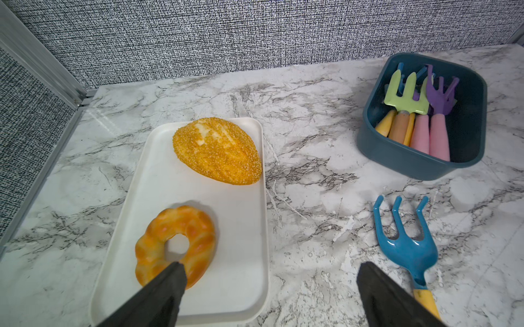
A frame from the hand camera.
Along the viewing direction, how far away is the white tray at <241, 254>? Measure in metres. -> 0.248 m.
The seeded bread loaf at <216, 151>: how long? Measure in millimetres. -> 157 mm.
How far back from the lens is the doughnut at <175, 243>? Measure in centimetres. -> 25.5 cm.
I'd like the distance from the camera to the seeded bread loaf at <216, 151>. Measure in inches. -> 10.7 in.
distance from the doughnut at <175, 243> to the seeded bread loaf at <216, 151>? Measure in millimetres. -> 133 mm.
